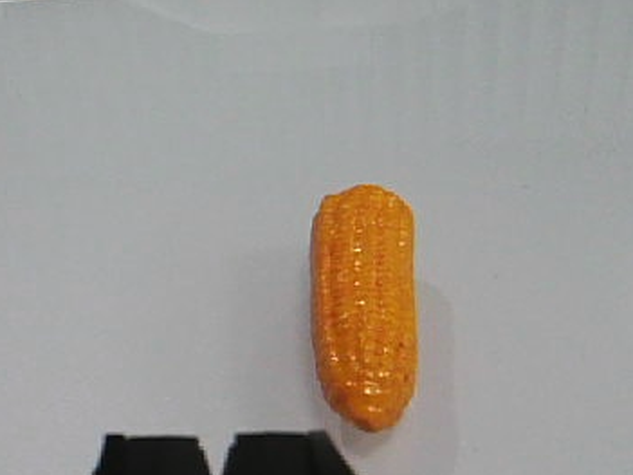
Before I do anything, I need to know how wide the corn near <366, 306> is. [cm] Best guess: 4.1 cm.
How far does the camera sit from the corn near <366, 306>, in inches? Depth: 13.3 in.
